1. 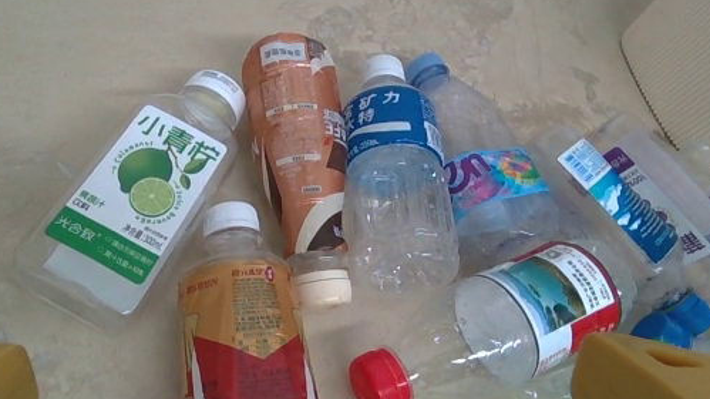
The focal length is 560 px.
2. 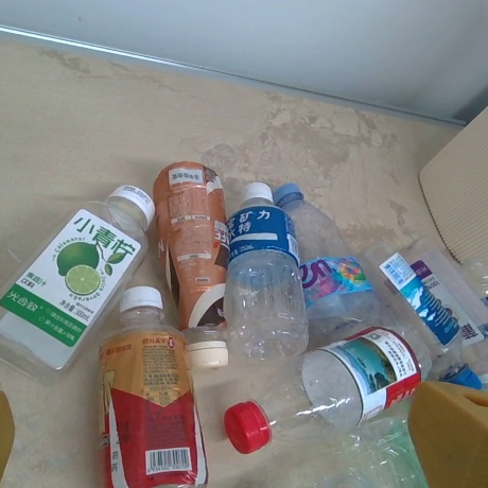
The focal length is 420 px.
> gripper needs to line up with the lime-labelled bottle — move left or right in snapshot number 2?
Left.
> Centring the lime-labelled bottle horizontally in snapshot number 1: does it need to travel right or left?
Right.
